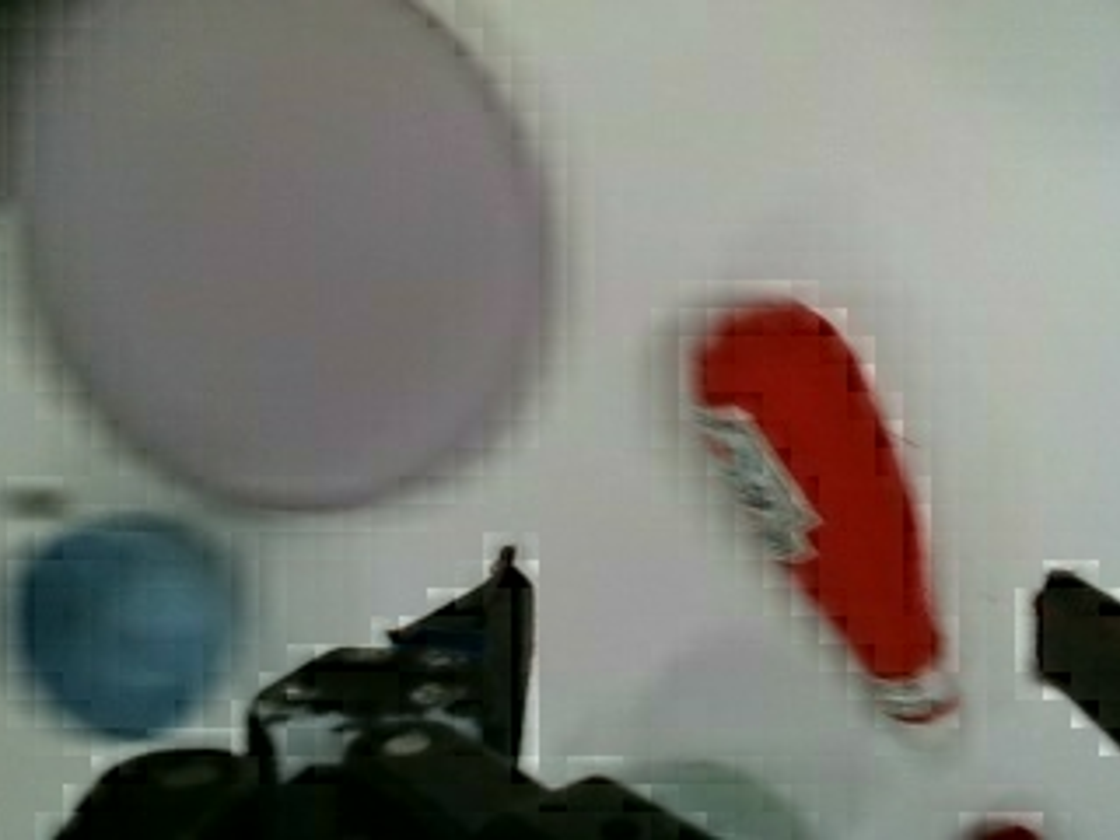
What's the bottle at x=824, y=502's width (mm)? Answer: Approx. 60 mm.
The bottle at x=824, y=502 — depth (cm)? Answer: Approx. 43.7 cm.
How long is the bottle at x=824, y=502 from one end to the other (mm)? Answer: Approx. 190 mm.
